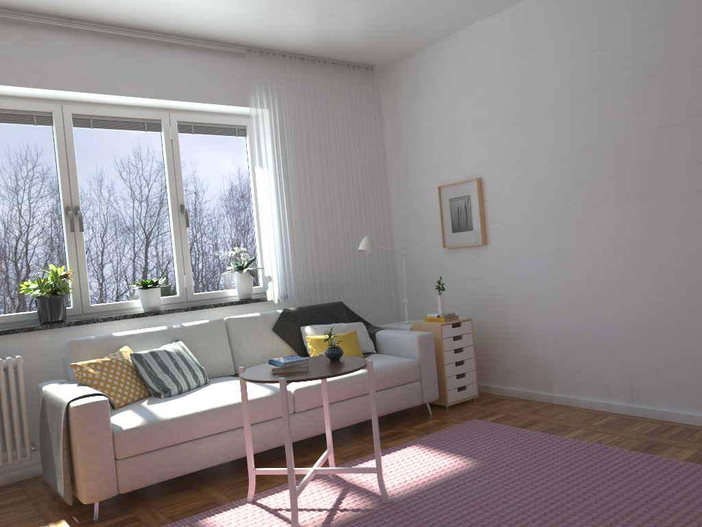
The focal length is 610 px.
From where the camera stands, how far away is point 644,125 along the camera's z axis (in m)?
3.74

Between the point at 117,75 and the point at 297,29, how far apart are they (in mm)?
1329

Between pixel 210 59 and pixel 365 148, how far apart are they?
1528 millimetres

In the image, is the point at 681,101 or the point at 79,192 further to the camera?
the point at 79,192

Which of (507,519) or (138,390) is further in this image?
(138,390)

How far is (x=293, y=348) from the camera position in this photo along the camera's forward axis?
4.47m

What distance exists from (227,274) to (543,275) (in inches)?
96.6

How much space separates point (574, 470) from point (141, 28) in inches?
154

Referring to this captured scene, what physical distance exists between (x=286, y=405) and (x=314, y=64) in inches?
135

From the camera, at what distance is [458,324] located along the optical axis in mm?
4762

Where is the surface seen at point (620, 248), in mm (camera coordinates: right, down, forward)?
(1745, -164, 3932)

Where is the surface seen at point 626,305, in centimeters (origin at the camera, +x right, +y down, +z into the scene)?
(178, 20, 393)

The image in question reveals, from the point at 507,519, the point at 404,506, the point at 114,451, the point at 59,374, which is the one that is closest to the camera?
the point at 507,519

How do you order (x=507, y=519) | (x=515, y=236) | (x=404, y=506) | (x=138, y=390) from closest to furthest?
(x=507, y=519), (x=404, y=506), (x=138, y=390), (x=515, y=236)

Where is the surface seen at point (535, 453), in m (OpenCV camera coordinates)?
(1.03, 0.99, 3.38)

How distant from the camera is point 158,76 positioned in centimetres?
438

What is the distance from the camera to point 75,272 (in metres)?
4.20

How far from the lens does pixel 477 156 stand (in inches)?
189

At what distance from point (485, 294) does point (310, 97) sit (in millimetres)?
2169

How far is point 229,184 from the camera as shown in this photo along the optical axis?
4.97 m

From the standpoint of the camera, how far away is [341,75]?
528 cm

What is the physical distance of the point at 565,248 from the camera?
4.25 m

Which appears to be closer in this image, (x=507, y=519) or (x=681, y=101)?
(x=507, y=519)
